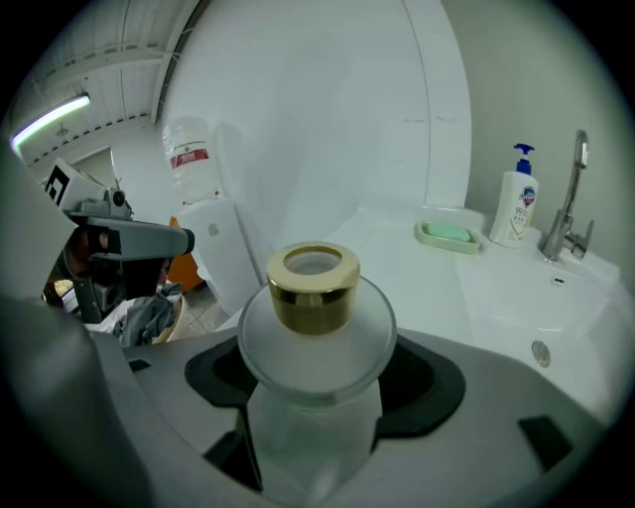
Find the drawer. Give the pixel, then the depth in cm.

I don't see the drawer anywhere in the frame.

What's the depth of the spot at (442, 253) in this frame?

20.9 cm

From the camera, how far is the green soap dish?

21.7 cm

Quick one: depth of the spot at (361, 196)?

37.8 cm

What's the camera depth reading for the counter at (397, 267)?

20.1 cm

